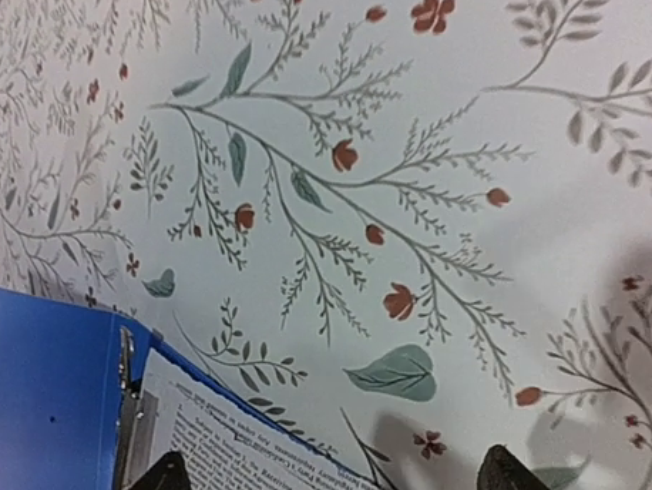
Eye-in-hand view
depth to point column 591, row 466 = 12.1 centimeters
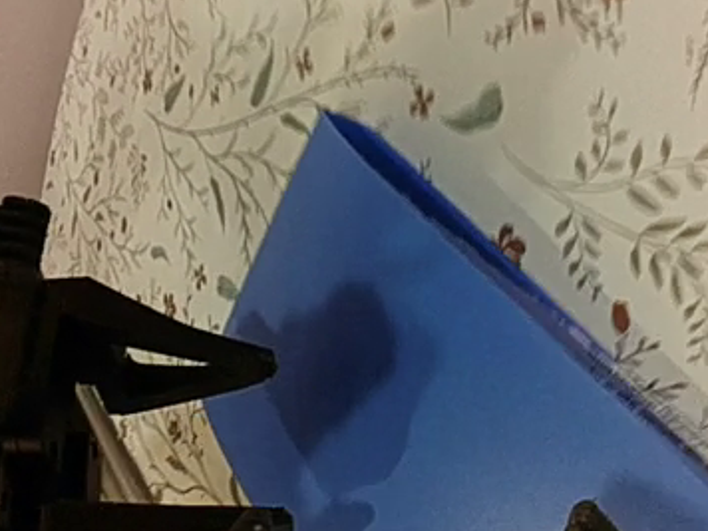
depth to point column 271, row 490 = 28.4 centimeters
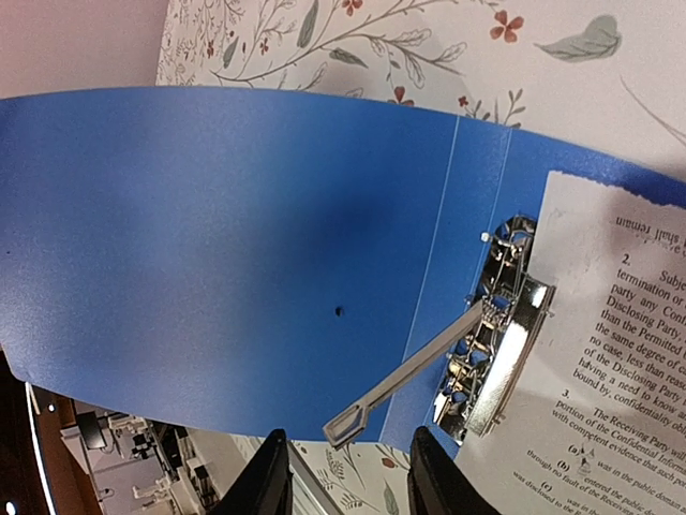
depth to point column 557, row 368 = 10.1 centimeters
